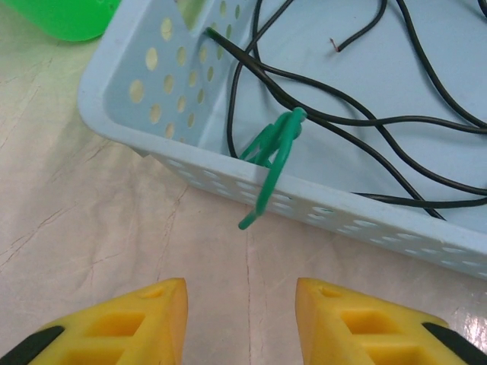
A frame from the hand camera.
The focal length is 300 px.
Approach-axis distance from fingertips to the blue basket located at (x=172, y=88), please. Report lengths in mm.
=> 71mm.
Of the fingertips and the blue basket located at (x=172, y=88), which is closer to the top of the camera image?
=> The blue basket located at (x=172, y=88).
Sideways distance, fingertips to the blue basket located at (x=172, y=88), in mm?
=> 31mm to the left.
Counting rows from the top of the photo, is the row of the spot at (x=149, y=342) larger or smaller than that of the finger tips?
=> Larger.
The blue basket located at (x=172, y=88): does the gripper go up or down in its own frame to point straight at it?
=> Up.
